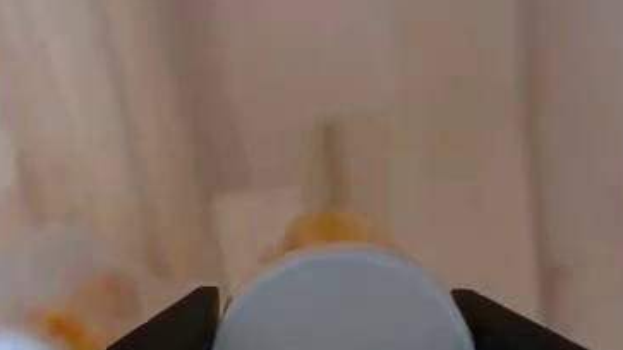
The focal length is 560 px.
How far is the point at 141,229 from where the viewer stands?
0.256m

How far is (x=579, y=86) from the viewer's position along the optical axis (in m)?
0.208

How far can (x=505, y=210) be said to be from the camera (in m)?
0.223

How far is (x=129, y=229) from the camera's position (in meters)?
0.257

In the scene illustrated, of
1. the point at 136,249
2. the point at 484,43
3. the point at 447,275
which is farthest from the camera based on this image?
the point at 136,249

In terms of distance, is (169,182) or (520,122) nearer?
(520,122)

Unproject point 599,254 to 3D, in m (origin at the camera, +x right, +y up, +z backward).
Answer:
(0.113, -0.032, -0.219)

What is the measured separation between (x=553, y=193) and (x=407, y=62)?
75mm

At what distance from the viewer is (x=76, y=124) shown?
0.821ft

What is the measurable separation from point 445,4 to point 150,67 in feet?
0.398

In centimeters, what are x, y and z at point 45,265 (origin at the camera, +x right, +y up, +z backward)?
(-13.4, -4.5, -27.1)

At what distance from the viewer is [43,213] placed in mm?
264

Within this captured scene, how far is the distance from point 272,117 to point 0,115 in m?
0.131

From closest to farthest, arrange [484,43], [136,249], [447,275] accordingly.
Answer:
[484,43] → [447,275] → [136,249]

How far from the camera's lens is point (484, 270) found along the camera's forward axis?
0.229 metres

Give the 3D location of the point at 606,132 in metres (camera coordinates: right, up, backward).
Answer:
(0.108, 0.015, -0.210)

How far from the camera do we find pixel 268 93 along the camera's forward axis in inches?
9.08

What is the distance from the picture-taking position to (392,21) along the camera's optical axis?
0.216 meters

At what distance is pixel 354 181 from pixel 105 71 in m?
0.118

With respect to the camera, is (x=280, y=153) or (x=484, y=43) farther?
(x=280, y=153)

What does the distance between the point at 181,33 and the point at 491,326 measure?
18.6cm

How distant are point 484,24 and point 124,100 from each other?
0.150 metres

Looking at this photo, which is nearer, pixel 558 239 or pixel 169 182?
pixel 558 239
